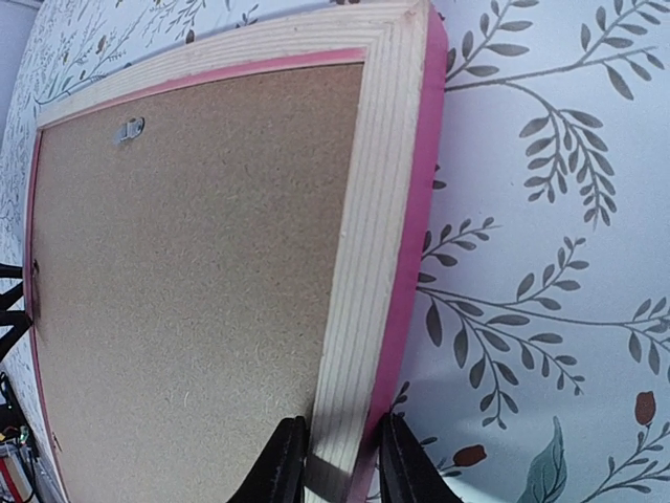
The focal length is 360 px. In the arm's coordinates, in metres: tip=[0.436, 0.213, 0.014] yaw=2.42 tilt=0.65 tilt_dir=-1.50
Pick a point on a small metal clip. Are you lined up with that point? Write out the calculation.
Small metal clip: at (131, 130)
Going straight down, the gripper lands at: (341, 431)
Offset right in the picture ~ -0.104 m
Offset up in the picture ~ 0.110 m
Picture right, in the arm's axes = (cos(yaw), sin(yaw)) = (cos(2.42), sin(2.42)) = (-0.751, 0.661)
Picture up, in the arm's axes = (-sin(yaw), cos(yaw)) = (-0.661, -0.751)
Move = offset right * picture right + offset up * picture up = -0.104 * (-0.751, 0.661) + 0.110 * (-0.661, -0.751) = (0.005, -0.151) m
Goal = tip + move = (0.436, 0.213) + (0.005, -0.151) = (0.441, 0.062) m
Distance to move = sqrt(0.005**2 + (-0.151)**2) = 0.151 m
Lined up (within 0.02 m)? 0.151 >= 0.02, so no
